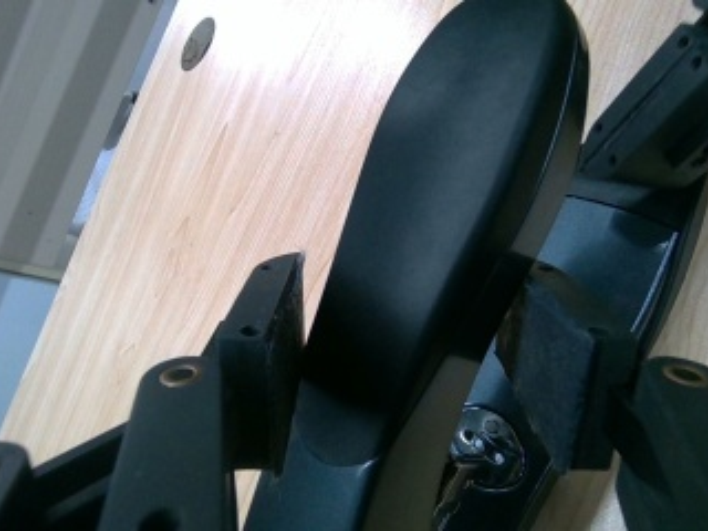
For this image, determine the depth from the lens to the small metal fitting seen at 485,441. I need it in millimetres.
149
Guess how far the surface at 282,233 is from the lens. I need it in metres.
0.267
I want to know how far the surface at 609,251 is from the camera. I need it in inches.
5.5
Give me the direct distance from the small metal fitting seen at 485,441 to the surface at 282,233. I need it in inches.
6.3
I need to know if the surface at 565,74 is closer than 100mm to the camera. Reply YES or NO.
YES
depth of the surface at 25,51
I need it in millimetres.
1143
